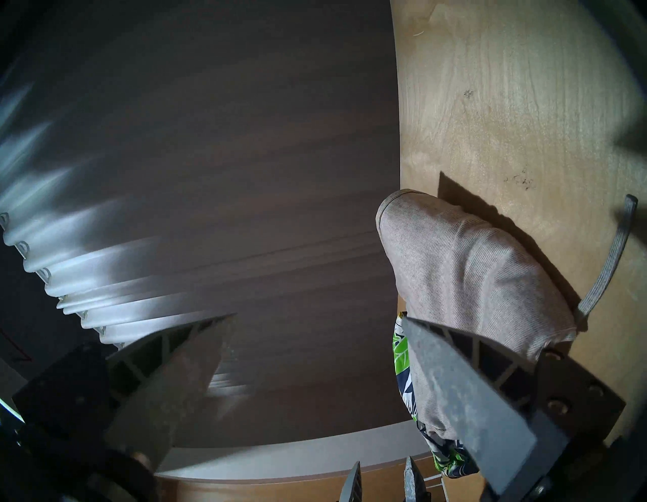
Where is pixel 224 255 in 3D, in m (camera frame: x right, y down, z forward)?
(-0.481, 0.028, 1.220)

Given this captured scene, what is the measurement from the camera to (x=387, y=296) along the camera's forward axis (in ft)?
5.008

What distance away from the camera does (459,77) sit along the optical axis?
0.709 feet

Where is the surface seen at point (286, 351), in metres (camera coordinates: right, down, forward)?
(-0.255, 0.785, 1.860)

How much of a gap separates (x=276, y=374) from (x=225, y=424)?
0.870 meters

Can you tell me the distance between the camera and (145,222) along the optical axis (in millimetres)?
1058

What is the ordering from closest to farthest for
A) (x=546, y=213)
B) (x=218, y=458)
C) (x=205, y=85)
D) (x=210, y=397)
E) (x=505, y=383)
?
(x=505, y=383) → (x=546, y=213) → (x=205, y=85) → (x=218, y=458) → (x=210, y=397)

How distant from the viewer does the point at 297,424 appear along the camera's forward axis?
2128 mm

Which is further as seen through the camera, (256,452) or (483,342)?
(256,452)

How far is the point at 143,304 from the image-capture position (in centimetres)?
140.6

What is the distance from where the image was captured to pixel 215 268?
127.0cm

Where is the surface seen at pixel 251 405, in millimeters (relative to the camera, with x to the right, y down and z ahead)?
(-688, 1569, 2329)

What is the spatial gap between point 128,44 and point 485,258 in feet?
3.559

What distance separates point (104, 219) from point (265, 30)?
106.9 centimetres

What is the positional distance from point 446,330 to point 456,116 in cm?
25.4

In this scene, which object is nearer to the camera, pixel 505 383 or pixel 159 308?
pixel 505 383

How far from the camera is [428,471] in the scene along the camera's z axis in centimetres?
122.1

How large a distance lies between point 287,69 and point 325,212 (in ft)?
1.893

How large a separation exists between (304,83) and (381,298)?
123.6cm

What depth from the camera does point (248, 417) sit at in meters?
2.255

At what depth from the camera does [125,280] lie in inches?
50.29

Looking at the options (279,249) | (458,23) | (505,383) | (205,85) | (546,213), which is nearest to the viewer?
(505,383)

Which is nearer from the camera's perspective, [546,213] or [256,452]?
[546,213]
